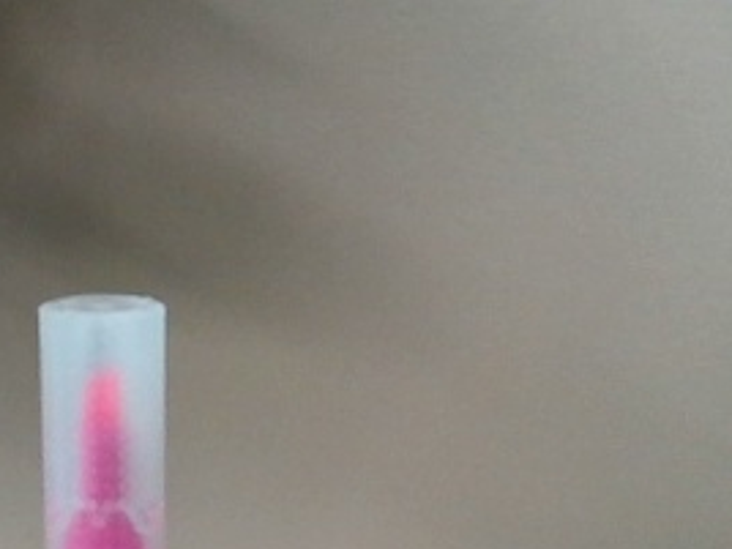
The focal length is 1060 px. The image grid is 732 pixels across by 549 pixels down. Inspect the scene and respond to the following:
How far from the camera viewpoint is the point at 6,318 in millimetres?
312

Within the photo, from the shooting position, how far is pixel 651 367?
0.35m

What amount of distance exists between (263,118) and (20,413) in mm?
127

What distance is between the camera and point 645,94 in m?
0.31

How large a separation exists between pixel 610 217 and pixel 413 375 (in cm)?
7.6

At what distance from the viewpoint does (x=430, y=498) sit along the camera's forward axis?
371mm

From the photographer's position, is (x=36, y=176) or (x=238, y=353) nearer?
(x=36, y=176)

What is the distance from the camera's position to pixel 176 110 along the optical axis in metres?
0.29

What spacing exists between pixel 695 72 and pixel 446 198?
7.3 cm

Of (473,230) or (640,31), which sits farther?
(473,230)

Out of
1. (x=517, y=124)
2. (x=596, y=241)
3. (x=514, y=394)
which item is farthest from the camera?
(x=514, y=394)

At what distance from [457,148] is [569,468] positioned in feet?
0.42

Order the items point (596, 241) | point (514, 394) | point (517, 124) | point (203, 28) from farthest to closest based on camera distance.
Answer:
1. point (514, 394)
2. point (596, 241)
3. point (517, 124)
4. point (203, 28)

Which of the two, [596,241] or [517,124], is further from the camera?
[596,241]

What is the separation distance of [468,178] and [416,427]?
0.294 feet

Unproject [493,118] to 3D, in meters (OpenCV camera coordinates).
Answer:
(0.034, -0.042, 0.303)

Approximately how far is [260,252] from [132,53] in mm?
71

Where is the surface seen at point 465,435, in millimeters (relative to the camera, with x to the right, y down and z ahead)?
(32, 53, 359)

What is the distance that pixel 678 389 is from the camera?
36.1cm

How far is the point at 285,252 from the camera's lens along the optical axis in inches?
12.39

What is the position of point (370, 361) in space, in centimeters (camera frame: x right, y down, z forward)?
(0.0, 2.8, 33.9)

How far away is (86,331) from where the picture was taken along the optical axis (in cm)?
12.6

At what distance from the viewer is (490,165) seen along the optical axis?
310 millimetres
